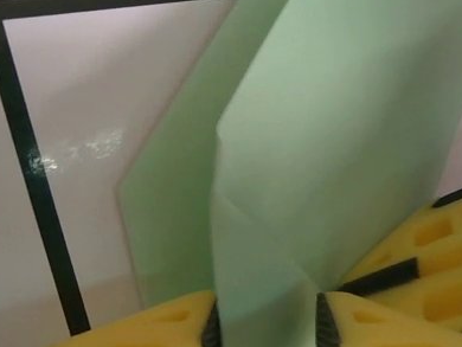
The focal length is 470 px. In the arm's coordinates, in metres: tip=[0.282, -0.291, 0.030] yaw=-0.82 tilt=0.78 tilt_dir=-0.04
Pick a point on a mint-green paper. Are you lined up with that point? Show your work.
Mint-green paper: pixel (166, 187)
Spot straight below the gripper: (219, 290)
Error right in the picture ≈ -0.014 m
Error up in the picture ≈ 0.024 m
Picture right, in the arm's axes = (cos(yaw), sin(yaw)) = (cos(-0.82), sin(-0.82)) = (0.682, -0.731)
Picture up, in the arm's axes = (-sin(yaw), cos(yaw)) = (0.731, 0.682)
Move = error right · picture right + error up · picture up = -0.014 · (0.682, -0.731) + 0.024 · (0.731, 0.682) = (0.008, 0.027) m
Target = tip + move = (0.282, -0.291) + (0.008, 0.027) = (0.290, -0.264) m
Length of the move = √(0.008² + 0.027²) = 0.028 m
Lined up (within 0.02 m)? 0.028 ≥ 0.02, so no
